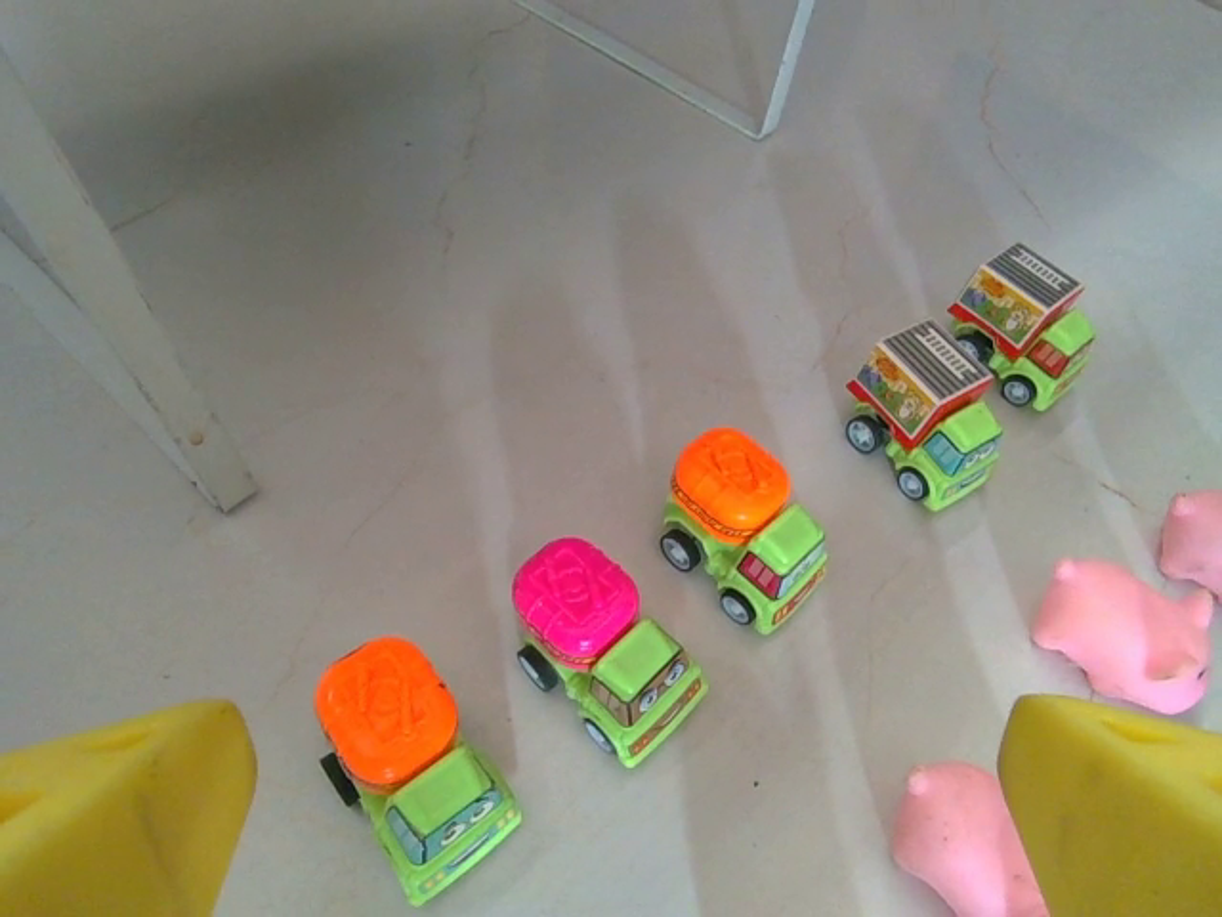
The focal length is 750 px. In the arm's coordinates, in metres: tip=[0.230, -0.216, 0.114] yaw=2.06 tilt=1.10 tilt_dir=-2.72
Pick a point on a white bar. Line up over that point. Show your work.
White bar: pixel (41, 186)
Spot straight below the gripper: (572, 867)
Gap right in the picture: about -0.103 m
Gap up in the picture: about 0.088 m
Picture right, in the arm's axes = (cos(yaw), sin(yaw)) = (cos(2.06), sin(2.06)) = (-0.470, 0.883)
Picture up, in the arm's axes = (-sin(yaw), cos(yaw)) = (-0.883, -0.470)
Move = gap right * picture right + gap up * picture up = -0.103 * (-0.470, 0.883) + 0.088 * (-0.883, -0.470) = (-0.029, -0.132) m
Target = tip + move = (0.230, -0.216) + (-0.029, -0.132) = (0.201, -0.348) m
Length of the move = sqrt((-0.029)^2 + (-0.132)^2) = 0.135 m
Lined up before the move (within 0.02 m)? 0.135 >= 0.02, so no
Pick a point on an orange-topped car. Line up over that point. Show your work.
Orange-topped car: pixel (732, 520)
Spot straight below the gripper: (572, 867)
Gap right in the picture: about 0.037 m
Gap up in the picture: about 0.076 m
Picture right, in the arm's axes = (cos(yaw), sin(yaw)) = (cos(2.06), sin(2.06)) = (-0.470, 0.883)
Picture up, in the arm's axes = (-sin(yaw), cos(yaw)) = (-0.883, -0.470)
Move = gap right * picture right + gap up * picture up = 0.037 * (-0.470, 0.883) + 0.076 * (-0.883, -0.470) = (-0.084, -0.003) m
Target = tip + move = (0.230, -0.216) + (-0.084, -0.003) = (0.146, -0.219) m
Length of the move = sqrt((-0.084)^2 + (-0.003)^2) = 0.084 m
Lined up before the move (within 0.02 m)? 0.084 >= 0.02, so no
